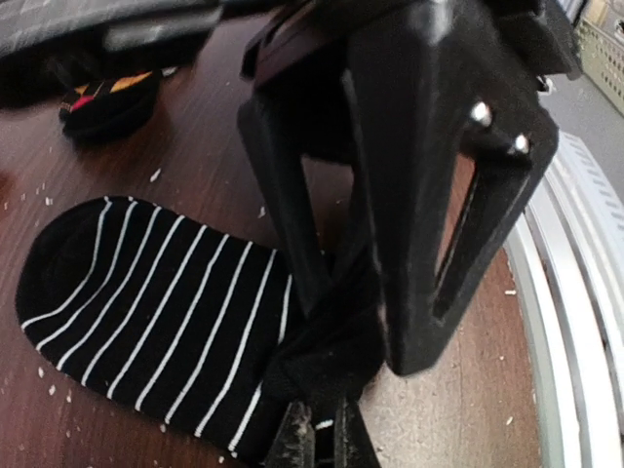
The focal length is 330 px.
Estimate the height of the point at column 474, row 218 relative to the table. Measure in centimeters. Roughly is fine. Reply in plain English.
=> The point at column 474, row 218 is 6 cm above the table.
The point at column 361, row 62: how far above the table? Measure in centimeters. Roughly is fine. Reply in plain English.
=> Relative to the table, the height of the point at column 361, row 62 is 9 cm.
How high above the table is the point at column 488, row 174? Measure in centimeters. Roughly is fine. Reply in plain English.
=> Relative to the table, the height of the point at column 488, row 174 is 6 cm.
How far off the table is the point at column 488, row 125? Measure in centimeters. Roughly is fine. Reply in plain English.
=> Relative to the table, the height of the point at column 488, row 125 is 8 cm.
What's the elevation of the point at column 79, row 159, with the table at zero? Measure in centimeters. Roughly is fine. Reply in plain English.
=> Measured up from the table, the point at column 79, row 159 is at 0 cm.
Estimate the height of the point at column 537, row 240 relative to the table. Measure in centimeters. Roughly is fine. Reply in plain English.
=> Measured up from the table, the point at column 537, row 240 is at 0 cm.
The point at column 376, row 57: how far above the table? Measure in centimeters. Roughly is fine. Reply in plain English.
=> The point at column 376, row 57 is 9 cm above the table.
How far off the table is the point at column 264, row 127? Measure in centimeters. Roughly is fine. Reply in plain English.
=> Relative to the table, the height of the point at column 264, row 127 is 6 cm.
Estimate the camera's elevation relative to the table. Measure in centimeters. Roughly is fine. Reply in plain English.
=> The lens's height over the table is 11 cm.
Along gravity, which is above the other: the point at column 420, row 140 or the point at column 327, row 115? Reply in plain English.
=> The one that's higher is the point at column 420, row 140.
